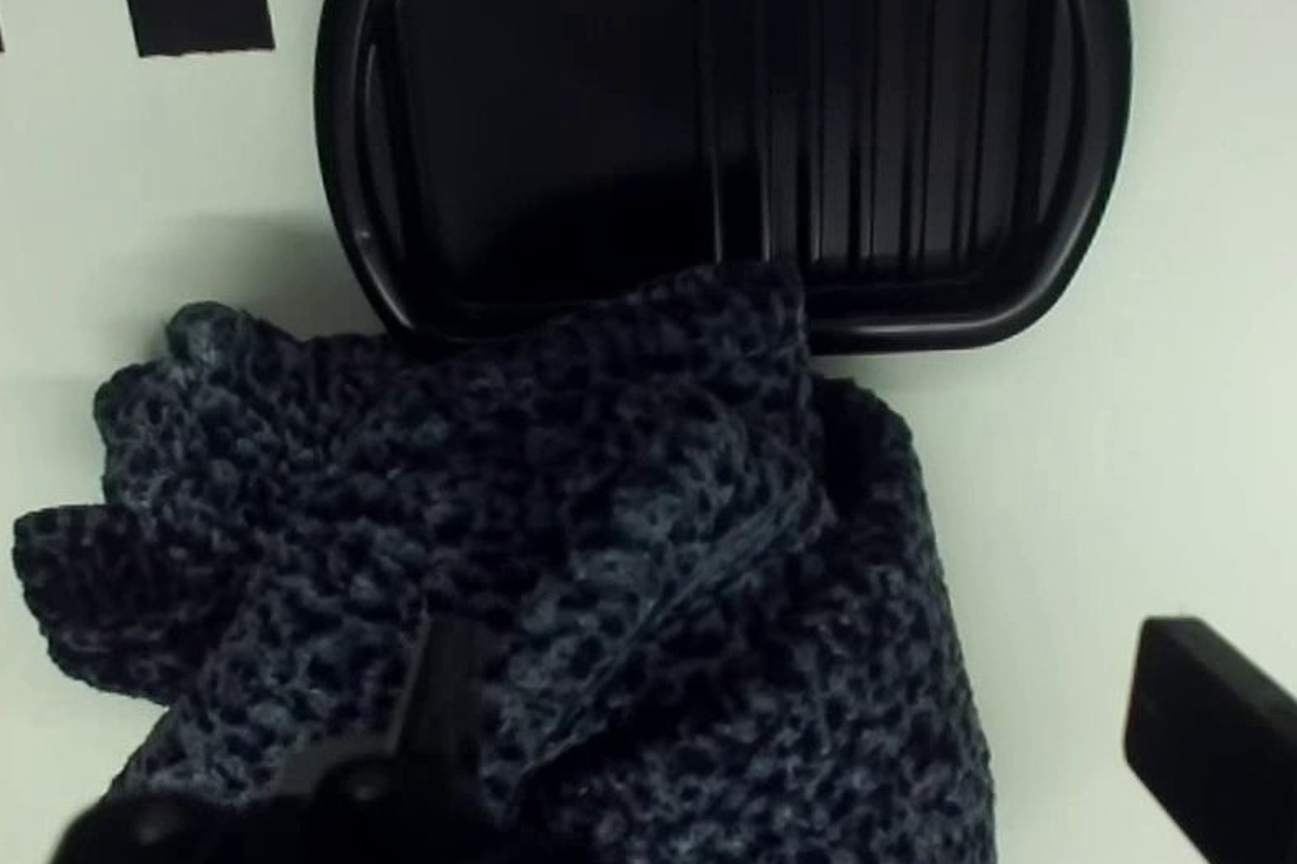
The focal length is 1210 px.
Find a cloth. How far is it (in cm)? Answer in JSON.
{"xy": [717, 711], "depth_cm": 31.9}
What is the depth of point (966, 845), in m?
0.370
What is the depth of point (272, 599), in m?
0.350
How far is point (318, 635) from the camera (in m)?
0.343
